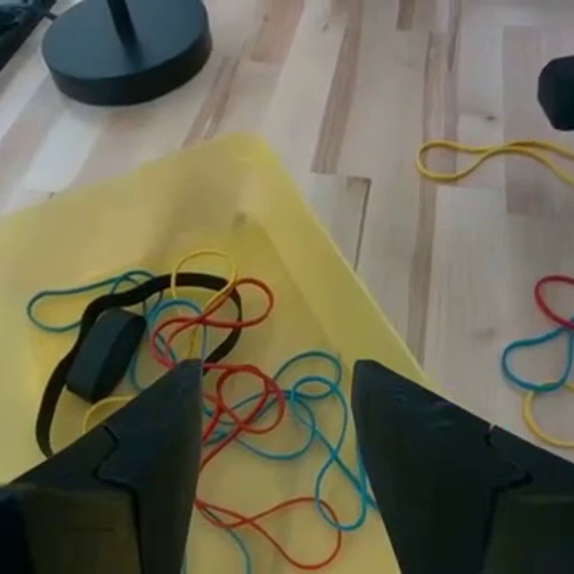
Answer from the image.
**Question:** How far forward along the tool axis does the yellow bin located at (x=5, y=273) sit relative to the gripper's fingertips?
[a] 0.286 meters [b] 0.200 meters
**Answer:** [b] 0.200 meters

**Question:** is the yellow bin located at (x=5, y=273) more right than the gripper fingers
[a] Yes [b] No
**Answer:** [b] No

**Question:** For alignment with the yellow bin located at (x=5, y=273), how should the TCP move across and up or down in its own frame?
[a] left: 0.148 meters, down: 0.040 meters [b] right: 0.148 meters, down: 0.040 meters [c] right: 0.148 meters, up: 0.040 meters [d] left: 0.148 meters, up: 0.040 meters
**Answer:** [a] left: 0.148 meters, down: 0.040 meters

